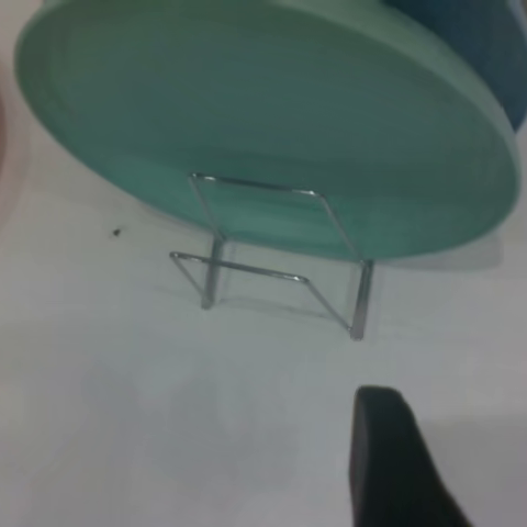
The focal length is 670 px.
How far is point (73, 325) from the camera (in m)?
0.392
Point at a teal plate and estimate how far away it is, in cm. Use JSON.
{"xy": [334, 98], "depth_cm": 23.4}
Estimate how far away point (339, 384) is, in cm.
34.5
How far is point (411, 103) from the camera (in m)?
0.221
